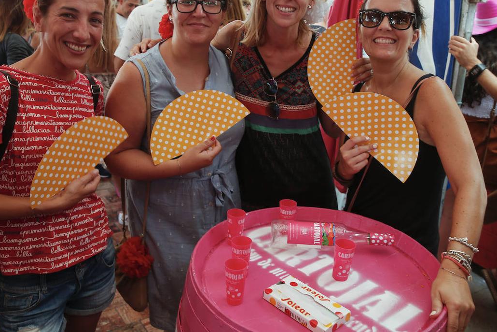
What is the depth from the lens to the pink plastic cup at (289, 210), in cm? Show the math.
Opposite edges: (288, 199), (288, 219)
Actual size across the line of sight ≈ 6.8 cm
Apparent size = 219 - 199 = 20 px
Focal length ≈ 370 px
Depth = focal length × actual size / apparent size = 370 × 6.8 / 20 = 125.8 cm
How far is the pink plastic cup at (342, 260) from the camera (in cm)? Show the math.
Opposite edges: (346, 238), (338, 281)
Actual size across the line of sight ≈ 11.5 cm
Apparent size = √((346 - 338)² + (281 - 238)²) = 44 px
Depth = focal length × actual size / apparent size = 370 × 11.5 / 44 = 96.7 cm
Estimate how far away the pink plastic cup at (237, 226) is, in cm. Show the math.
Opposite edges: (229, 209), (230, 241)
Actual size across the line of sight ≈ 9.7 cm
Apparent size = √((230 - 229)² + (241 - 209)²) = 32 px
Depth = focal length × actual size / apparent size = 370 × 9.7 / 32 = 112.2 cm
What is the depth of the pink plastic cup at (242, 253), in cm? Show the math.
Opposite edges: (251, 239), (247, 268)
Actual size across the line of sight ≈ 7.7 cm
Apparent size = √((251 - 247)² + (268 - 239)²) = 29 px
Depth = focal length × actual size / apparent size = 370 × 7.7 / 29 = 98.2 cm
